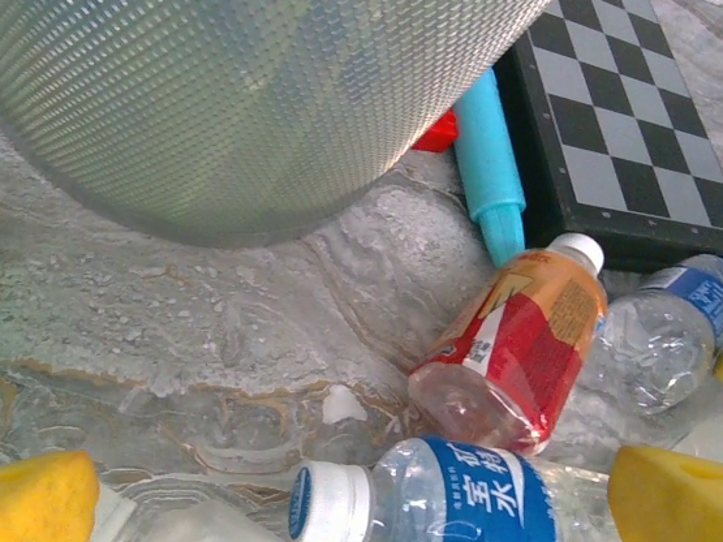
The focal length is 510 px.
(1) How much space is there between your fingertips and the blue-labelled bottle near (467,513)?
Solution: about 98 millimeters
